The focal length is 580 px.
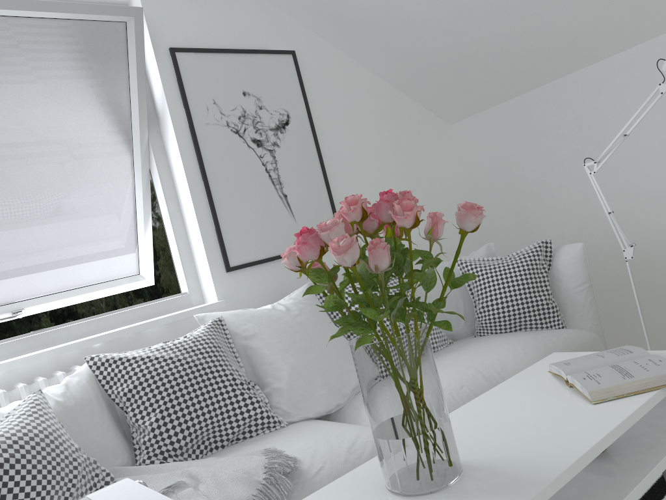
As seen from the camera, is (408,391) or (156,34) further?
(156,34)

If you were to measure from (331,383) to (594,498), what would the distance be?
112 centimetres

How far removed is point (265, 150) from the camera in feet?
9.52

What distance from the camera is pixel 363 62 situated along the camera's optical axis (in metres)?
3.40

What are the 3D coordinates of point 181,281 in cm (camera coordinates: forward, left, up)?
(273, 72, -15)

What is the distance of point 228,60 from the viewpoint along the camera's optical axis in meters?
2.85

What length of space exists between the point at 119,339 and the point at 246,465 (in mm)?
993

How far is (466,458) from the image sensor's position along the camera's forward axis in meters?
1.23

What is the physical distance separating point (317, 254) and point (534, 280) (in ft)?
5.81

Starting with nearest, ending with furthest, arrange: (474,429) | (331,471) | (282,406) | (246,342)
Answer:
1. (474,429)
2. (331,471)
3. (282,406)
4. (246,342)

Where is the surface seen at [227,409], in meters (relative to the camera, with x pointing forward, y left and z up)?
(1.97, 0.36, -0.54)

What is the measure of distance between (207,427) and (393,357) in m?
1.06

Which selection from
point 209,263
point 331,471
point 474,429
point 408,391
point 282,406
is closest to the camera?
point 408,391

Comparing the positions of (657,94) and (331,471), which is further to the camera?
(657,94)

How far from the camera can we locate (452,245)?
3663 millimetres

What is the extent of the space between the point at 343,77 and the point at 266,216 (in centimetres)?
103

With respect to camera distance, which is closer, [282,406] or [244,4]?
[282,406]

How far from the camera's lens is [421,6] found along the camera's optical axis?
114 inches

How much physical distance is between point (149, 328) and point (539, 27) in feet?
7.68

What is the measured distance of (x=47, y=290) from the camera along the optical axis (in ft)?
8.78

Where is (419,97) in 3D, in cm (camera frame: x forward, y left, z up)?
(361, -54, 95)

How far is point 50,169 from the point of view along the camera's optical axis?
2496 mm

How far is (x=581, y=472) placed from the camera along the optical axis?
1324mm
